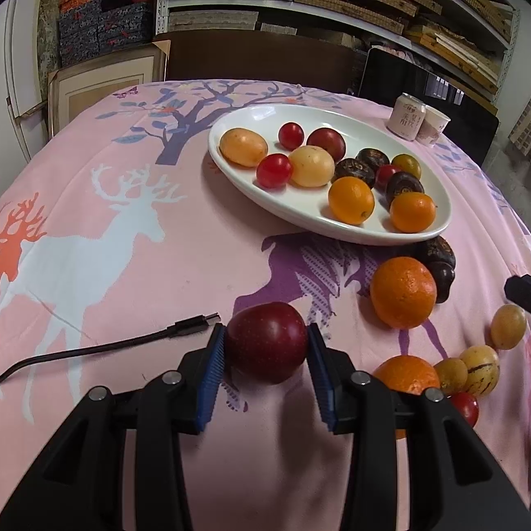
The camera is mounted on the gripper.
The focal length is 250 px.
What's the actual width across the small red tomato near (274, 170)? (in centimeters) 3.0 centimeters
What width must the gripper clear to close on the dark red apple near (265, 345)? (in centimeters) 3.7 centimeters
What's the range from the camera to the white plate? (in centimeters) 20.3 centimeters
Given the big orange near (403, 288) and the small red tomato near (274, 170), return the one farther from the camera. The small red tomato
